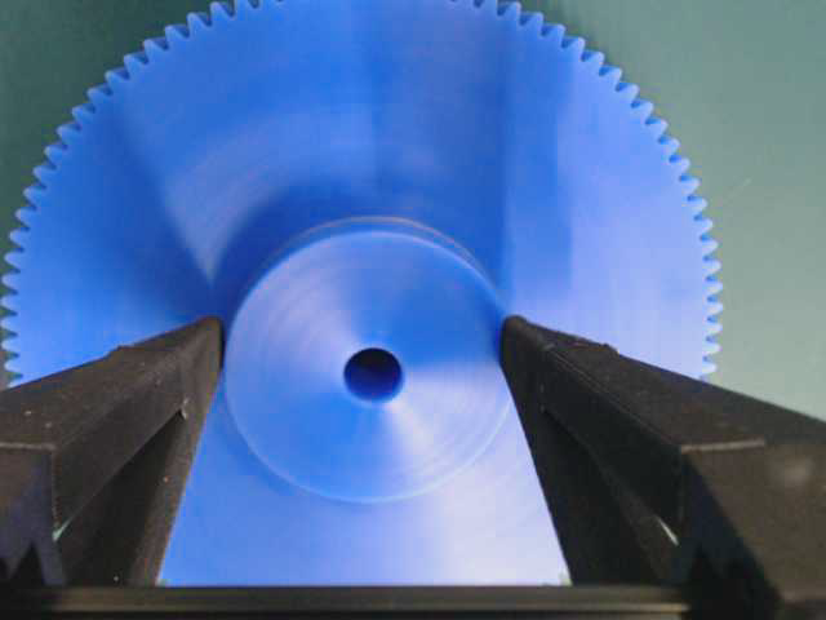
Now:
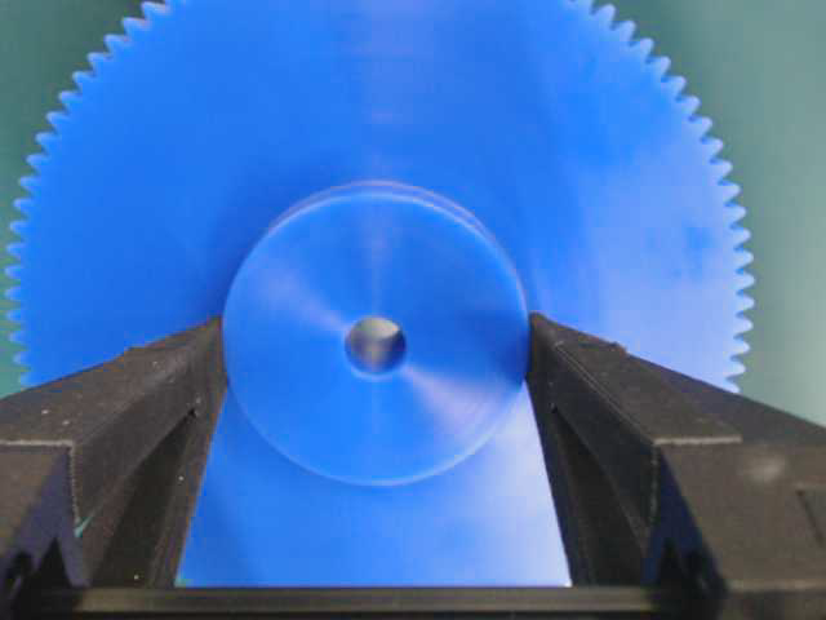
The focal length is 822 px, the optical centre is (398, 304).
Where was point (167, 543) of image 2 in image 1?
moved
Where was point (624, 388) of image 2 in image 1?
on the gripper
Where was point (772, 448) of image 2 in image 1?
on the gripper
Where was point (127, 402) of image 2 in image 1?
on the gripper
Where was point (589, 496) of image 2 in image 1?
on the gripper
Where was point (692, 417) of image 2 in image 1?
on the gripper
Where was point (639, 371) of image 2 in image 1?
on the gripper
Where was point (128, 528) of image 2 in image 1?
on the gripper
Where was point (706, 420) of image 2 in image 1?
on the gripper
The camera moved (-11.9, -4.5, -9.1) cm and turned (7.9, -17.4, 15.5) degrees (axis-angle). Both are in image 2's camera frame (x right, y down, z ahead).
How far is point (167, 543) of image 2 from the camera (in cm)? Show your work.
In image 1: it moved, so can't triangulate
Depth by eye ≈ 13.1 cm
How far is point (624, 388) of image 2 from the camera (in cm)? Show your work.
In image 1: it moves with the camera, so can't triangulate
Depth by eye ≈ 11.5 cm
